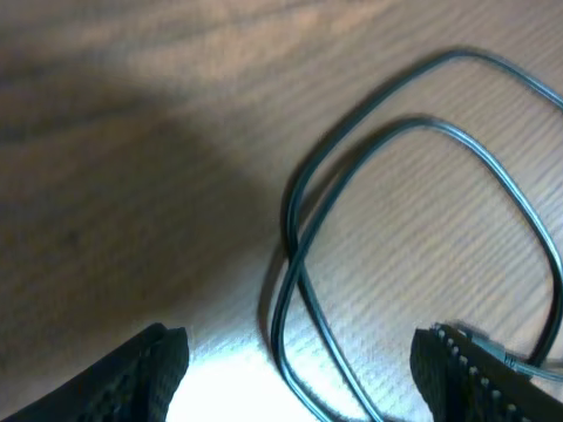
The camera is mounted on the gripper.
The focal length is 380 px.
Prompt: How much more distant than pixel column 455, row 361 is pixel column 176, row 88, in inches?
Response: I'd say 2.1 in.

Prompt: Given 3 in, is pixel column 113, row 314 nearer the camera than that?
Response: Nope

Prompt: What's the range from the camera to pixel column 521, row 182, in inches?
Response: Roughly 7.2 in.

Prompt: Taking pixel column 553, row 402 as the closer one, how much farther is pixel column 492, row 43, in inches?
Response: Something like 4.7 in.

